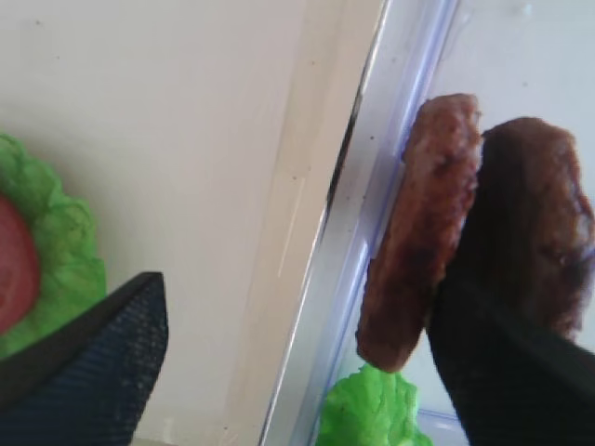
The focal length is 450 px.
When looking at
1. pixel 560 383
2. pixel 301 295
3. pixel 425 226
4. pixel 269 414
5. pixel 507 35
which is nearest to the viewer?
pixel 560 383

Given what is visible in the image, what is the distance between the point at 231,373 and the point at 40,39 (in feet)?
0.569

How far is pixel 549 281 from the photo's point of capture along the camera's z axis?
11.0 centimetres

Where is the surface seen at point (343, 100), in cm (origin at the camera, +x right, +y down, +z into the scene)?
(1.8, -4.5, 18.8)

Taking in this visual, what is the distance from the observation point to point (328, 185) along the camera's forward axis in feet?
0.657

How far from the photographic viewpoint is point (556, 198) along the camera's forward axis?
0.115 m

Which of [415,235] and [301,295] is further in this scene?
[301,295]

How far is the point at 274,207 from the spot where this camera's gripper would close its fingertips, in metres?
0.086

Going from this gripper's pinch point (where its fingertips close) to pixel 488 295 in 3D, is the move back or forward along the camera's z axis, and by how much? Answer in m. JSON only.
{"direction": "back", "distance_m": 0.019}

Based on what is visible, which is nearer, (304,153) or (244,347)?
(304,153)

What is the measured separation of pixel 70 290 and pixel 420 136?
157 mm

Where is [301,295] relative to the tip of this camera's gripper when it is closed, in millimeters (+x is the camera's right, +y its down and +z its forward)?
(1, 17, 95)

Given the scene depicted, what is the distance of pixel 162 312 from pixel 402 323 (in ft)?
0.204

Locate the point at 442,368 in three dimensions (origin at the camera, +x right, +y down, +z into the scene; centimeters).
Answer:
(3.6, 4.0, 11.4)

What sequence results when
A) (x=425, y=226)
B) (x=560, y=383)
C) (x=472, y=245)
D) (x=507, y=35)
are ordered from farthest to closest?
(x=507, y=35), (x=472, y=245), (x=425, y=226), (x=560, y=383)

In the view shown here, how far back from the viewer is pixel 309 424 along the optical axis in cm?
24.0

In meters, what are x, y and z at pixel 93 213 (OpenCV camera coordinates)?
(-0.093, 0.002, 0.205)

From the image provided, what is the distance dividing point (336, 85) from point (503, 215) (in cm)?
8.8

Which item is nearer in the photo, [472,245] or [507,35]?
[472,245]

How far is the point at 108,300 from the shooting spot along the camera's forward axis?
0.101 metres

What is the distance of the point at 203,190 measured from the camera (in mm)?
201

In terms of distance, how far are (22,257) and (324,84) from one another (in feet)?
0.461

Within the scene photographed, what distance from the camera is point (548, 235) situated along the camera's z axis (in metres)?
0.111

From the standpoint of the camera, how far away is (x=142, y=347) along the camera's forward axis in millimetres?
105

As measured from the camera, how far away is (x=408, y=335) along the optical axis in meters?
0.119

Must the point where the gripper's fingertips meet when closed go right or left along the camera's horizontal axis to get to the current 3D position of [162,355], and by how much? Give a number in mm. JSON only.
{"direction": "left", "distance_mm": 36}

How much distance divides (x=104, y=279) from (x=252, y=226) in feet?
0.216
